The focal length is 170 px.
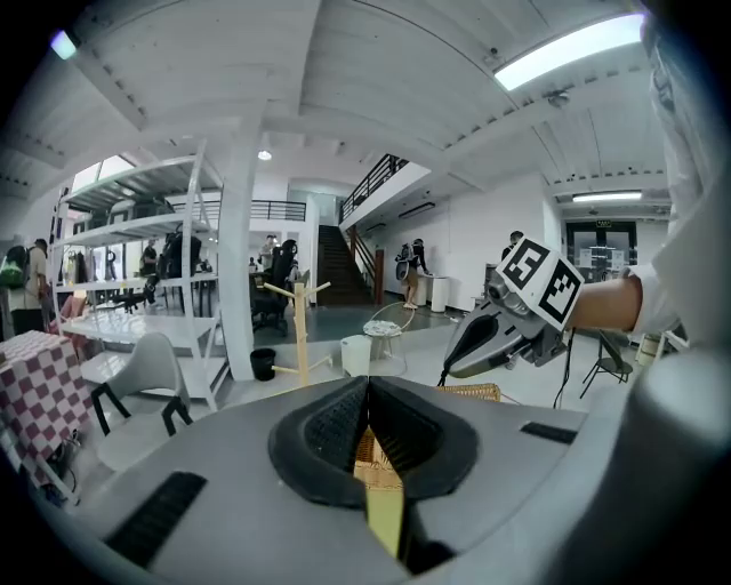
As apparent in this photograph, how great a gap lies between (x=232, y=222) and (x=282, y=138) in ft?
19.87

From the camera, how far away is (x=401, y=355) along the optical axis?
2228 millimetres

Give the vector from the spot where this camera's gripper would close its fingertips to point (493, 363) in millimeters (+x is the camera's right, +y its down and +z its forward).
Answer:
(144, 33, 59)

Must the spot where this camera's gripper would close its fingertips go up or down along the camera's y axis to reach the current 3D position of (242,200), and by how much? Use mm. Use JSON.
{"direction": "up", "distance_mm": 856}

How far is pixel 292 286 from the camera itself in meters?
2.26

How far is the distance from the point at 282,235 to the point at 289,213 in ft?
3.49

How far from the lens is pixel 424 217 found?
4.16 meters

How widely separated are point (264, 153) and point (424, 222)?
227.68 inches

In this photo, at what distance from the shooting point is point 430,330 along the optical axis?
246.6cm

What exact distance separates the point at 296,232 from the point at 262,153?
3.21 meters

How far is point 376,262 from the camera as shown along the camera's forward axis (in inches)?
154.80

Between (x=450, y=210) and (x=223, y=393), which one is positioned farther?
(x=450, y=210)

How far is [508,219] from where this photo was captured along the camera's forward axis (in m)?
2.30

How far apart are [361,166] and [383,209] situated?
14.279ft

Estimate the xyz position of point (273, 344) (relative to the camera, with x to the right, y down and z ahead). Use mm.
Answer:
(-997, 572, 1676)

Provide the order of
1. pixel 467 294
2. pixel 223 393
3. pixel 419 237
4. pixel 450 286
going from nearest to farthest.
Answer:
pixel 223 393 < pixel 467 294 < pixel 450 286 < pixel 419 237

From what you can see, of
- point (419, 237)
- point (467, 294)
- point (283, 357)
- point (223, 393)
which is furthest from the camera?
point (419, 237)

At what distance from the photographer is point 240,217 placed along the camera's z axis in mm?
1243

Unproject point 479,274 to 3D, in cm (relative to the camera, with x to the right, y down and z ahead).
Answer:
(214.3, -31.5, 294.0)

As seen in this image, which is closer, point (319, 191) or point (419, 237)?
point (419, 237)

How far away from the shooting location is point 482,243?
2818 mm

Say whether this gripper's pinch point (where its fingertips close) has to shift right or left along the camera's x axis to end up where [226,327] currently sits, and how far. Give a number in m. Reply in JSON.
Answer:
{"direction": "left", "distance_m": 1.282}

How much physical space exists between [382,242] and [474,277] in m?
3.70

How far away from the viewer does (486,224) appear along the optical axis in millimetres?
2713

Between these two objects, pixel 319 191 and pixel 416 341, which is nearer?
pixel 416 341

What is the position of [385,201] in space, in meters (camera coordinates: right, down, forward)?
(0.406, -1.931, 3.451)

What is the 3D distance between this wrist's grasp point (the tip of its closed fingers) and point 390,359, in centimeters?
220.6
